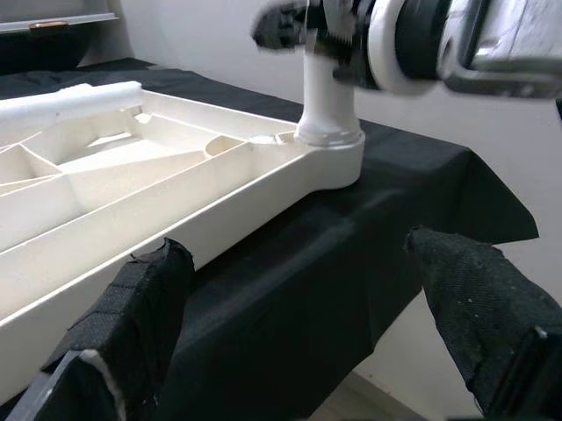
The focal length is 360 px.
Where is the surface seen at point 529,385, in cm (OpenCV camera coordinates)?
(4.2, 3.0, 6.2)

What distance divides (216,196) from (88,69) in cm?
76.6

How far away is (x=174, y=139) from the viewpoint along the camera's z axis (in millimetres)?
376

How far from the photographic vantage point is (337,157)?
288 millimetres

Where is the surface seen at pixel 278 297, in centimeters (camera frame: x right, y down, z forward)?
(-0.4, 5.0, 20.7)

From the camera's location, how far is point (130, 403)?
0.069 meters

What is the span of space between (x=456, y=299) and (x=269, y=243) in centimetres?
16.4

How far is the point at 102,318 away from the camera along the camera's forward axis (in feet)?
0.216

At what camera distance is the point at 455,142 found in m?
0.447

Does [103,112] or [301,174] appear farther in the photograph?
[103,112]

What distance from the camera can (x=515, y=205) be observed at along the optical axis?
1.164ft

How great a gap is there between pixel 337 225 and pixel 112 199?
167 mm

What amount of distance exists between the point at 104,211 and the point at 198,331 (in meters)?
0.086

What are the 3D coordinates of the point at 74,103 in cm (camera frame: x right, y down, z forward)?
(-21.0, -10.9, 35.5)

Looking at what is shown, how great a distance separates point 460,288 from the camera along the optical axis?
0.080 metres

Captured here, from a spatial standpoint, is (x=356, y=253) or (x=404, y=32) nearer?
(x=404, y=32)

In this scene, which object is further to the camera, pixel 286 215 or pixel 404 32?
pixel 286 215

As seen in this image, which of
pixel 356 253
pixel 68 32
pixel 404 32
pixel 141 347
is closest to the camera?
pixel 141 347

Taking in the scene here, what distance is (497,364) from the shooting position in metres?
0.068

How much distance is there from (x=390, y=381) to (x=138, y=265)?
842 mm

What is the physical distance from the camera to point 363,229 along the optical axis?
256 mm

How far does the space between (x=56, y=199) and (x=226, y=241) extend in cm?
12.8

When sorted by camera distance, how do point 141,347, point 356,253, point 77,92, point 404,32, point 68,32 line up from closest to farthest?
point 141,347, point 404,32, point 356,253, point 77,92, point 68,32
